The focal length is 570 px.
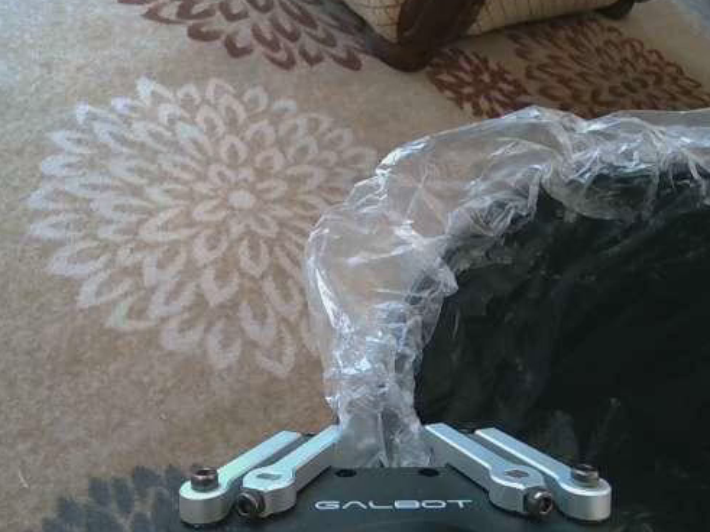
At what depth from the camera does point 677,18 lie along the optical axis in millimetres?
1694

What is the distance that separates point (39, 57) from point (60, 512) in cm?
57.6

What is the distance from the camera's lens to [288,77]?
0.878 meters

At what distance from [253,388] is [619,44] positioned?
1.323 meters

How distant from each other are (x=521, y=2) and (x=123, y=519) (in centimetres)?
107.8

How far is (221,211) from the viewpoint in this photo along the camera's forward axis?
0.671 m

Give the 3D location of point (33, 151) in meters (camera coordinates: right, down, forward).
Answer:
(-0.361, -0.129, 0.633)

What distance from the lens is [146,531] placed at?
44.0cm

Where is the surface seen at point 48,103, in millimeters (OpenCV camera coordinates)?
(-371, -197, 684)

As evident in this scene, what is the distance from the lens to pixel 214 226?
2.143ft

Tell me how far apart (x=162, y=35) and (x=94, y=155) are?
278 mm

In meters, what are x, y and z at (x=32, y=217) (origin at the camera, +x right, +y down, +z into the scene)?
(-0.333, -0.050, 0.580)

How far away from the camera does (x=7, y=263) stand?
540mm

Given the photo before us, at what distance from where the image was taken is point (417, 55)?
0.974 meters

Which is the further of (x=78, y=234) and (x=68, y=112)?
(x=68, y=112)

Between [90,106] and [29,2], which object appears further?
[29,2]

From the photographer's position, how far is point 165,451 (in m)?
0.482

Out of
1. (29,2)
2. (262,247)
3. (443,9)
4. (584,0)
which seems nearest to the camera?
(262,247)

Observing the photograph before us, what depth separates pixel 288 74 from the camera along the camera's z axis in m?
0.883

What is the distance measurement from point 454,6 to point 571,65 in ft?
1.470

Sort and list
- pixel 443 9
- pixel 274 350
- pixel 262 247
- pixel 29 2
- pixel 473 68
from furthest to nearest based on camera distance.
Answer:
pixel 473 68, pixel 443 9, pixel 29 2, pixel 262 247, pixel 274 350

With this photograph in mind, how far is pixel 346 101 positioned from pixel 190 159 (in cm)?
29.2
